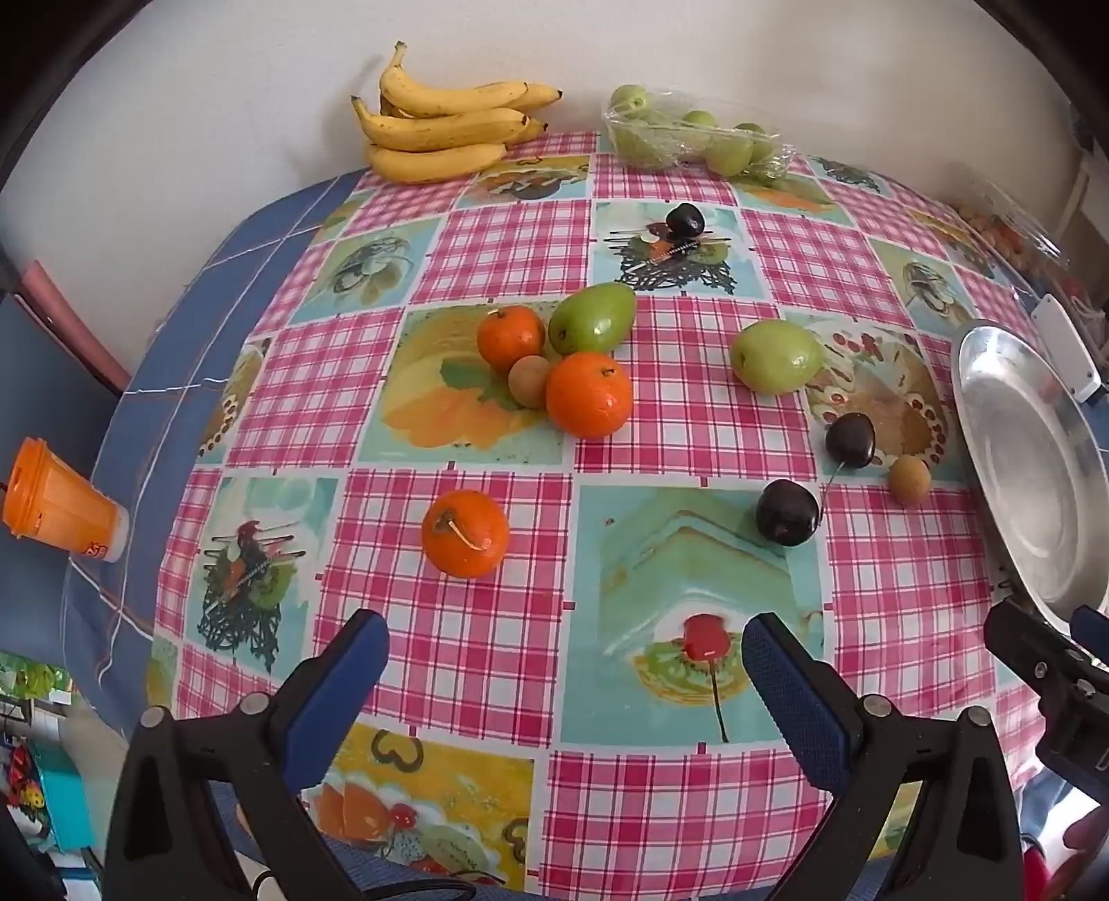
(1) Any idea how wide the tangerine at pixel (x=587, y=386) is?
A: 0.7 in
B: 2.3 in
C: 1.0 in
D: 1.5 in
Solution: D
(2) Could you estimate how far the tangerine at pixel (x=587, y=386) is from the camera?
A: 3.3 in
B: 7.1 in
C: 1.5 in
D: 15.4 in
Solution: B
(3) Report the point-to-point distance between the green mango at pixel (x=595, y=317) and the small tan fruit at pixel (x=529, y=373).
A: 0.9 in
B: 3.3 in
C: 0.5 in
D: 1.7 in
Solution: D
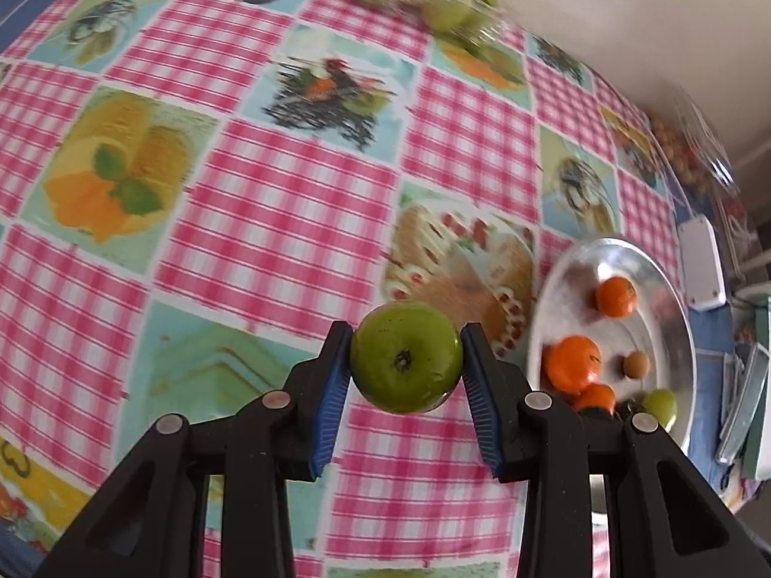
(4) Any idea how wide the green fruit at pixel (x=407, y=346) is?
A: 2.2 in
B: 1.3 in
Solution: B
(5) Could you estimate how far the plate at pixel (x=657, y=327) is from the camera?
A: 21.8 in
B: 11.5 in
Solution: B
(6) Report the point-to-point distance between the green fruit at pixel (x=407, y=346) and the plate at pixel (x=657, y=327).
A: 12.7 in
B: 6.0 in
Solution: A
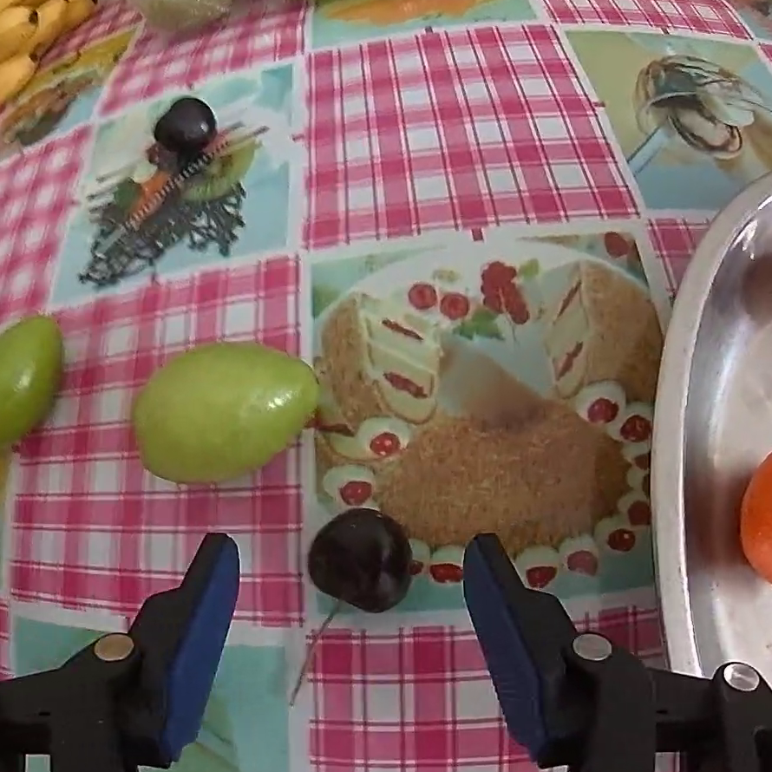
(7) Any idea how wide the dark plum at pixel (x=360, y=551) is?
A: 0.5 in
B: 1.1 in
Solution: B
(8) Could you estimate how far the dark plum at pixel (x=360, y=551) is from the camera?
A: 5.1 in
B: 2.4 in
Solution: A
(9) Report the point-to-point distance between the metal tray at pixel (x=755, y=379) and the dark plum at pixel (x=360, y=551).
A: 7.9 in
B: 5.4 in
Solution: B
